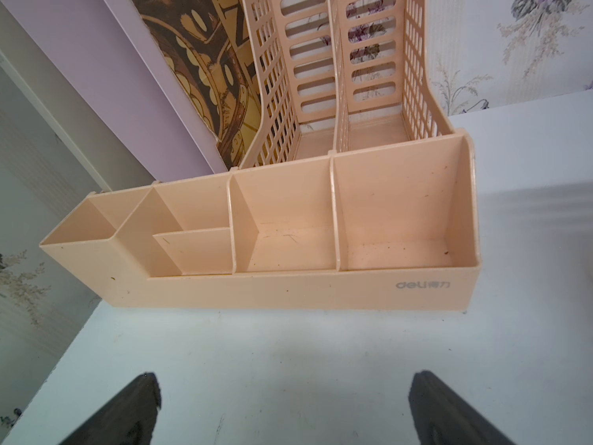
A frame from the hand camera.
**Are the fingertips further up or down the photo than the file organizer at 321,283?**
down

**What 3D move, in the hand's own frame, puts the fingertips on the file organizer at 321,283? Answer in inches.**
right by 1.0, then down by 1.0, then forward by 3.5

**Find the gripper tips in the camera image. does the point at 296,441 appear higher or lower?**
lower

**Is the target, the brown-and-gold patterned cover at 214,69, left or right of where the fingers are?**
left

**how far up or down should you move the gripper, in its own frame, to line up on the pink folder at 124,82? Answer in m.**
up by 0.093

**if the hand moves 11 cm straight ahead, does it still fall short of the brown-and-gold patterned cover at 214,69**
yep

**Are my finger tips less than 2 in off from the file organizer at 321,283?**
nope

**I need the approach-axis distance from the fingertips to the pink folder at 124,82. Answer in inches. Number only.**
6.1

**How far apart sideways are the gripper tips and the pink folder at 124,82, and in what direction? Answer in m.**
left by 0.116

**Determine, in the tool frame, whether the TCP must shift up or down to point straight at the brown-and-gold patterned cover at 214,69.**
up

